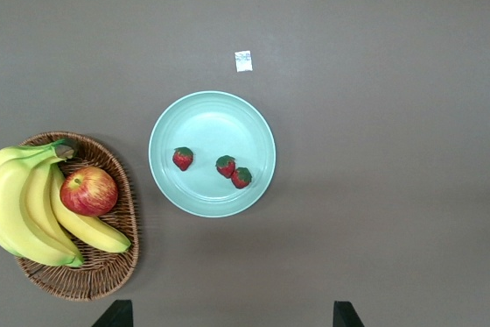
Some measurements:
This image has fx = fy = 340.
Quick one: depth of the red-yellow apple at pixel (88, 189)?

About 19.2 inches.

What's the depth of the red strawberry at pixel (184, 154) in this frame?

About 20.3 inches.

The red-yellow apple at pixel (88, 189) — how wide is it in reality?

About 3.1 inches.

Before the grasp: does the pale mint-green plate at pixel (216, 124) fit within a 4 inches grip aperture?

Nope.

